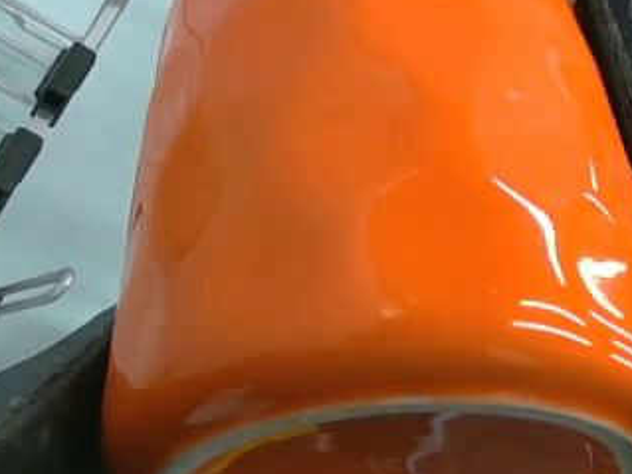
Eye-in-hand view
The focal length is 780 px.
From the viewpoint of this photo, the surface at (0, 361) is 15 inches away.
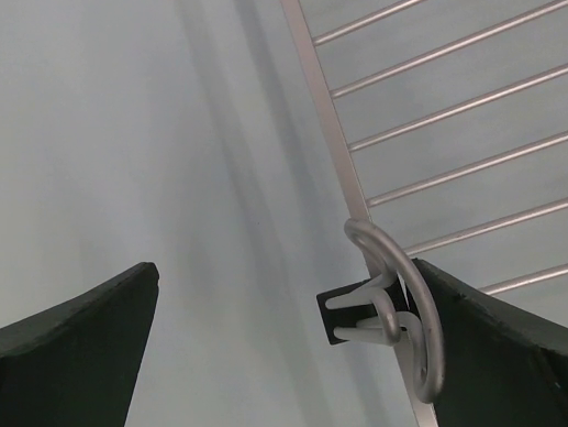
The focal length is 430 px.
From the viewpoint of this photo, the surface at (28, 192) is 10 inches away.
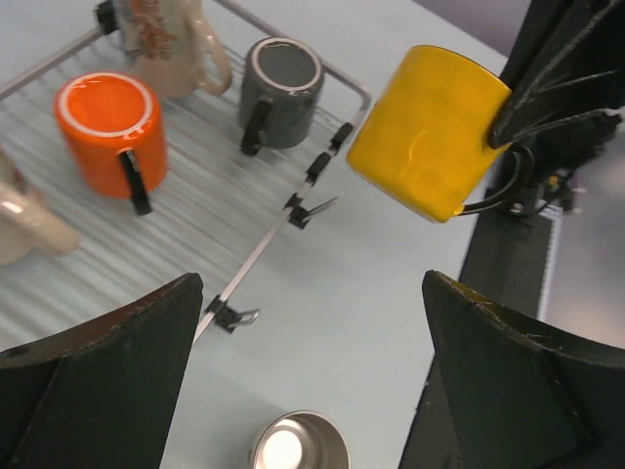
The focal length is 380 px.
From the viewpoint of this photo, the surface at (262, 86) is 15 inches away.
